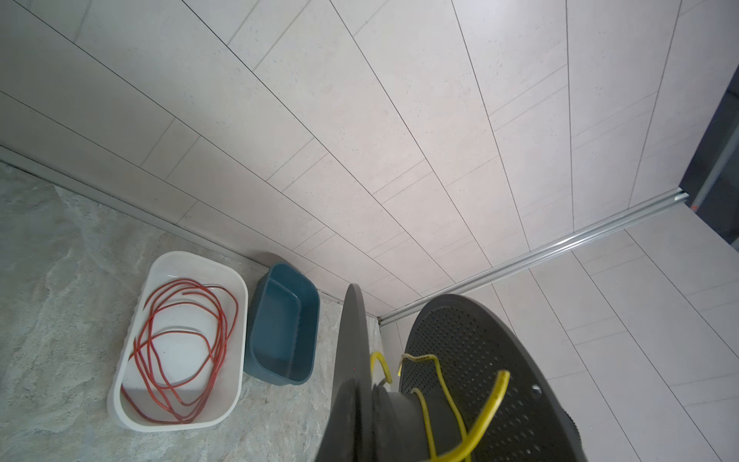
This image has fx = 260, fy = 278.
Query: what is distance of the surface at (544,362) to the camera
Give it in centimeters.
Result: Around 73.7cm.
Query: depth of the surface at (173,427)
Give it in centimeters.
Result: 32.9cm or so.
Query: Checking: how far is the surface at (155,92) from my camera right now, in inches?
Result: About 14.1in.
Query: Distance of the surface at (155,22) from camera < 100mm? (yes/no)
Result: no
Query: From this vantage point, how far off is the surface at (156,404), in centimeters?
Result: Depth: 37.1cm.
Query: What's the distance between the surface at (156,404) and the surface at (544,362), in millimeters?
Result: ~910mm
